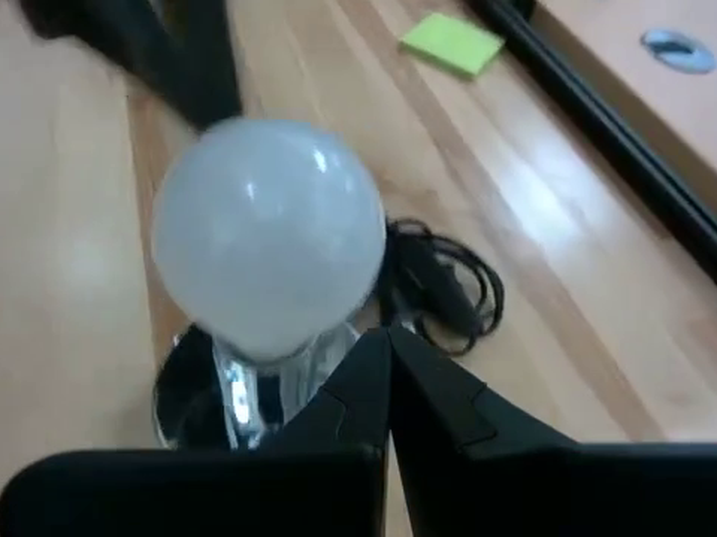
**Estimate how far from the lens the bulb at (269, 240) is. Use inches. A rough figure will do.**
about 4 inches

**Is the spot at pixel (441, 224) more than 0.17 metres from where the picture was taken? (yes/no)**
yes

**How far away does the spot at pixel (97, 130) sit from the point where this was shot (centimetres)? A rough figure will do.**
about 32 centimetres

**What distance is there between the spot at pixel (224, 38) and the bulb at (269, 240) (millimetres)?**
about 77 millimetres

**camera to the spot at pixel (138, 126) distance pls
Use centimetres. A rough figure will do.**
about 32 centimetres

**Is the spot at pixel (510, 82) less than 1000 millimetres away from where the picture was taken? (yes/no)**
yes

